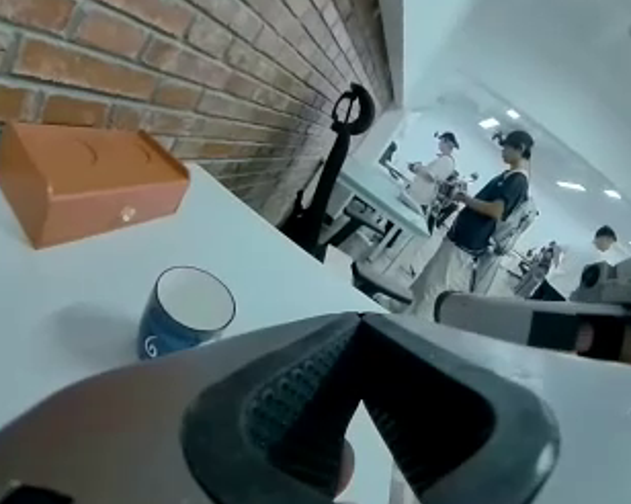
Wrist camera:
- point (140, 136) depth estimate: 47.3 centimeters
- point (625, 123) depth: 190.4 centimeters
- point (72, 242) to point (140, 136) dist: 23.5 centimeters
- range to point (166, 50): 39.5 centimeters
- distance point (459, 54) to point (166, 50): 288.8 centimeters
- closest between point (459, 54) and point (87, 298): point (87, 298)
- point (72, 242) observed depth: 33.1 centimeters
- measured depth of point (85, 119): 37.0 centimeters
